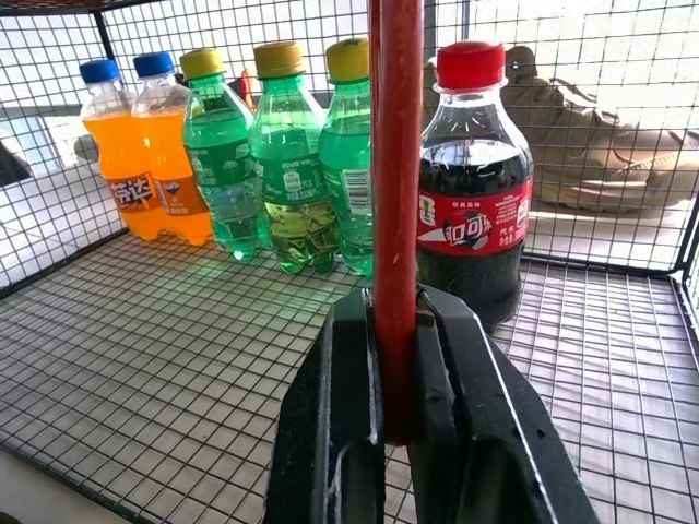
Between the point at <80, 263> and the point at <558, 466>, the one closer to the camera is the point at <558, 466>.
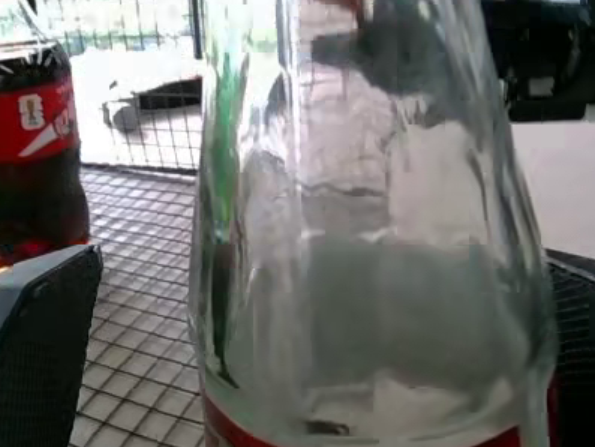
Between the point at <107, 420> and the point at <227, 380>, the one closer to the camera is the point at <227, 380>.
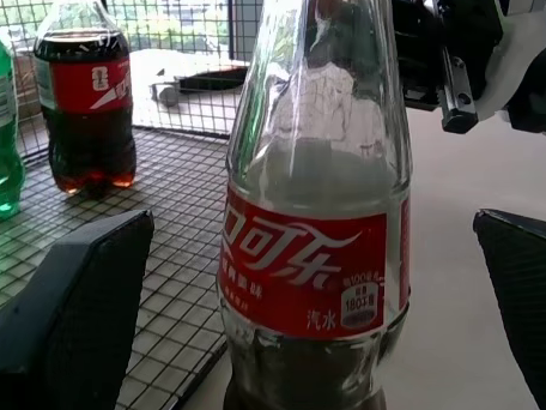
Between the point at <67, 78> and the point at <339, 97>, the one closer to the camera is the point at <339, 97>.
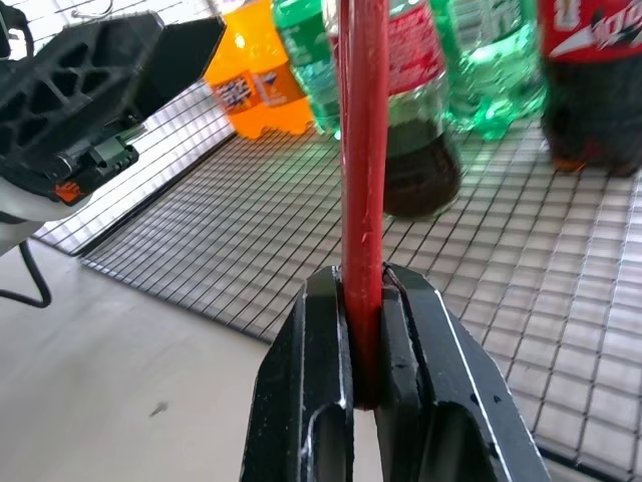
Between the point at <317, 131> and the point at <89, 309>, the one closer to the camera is the point at <89, 309>.
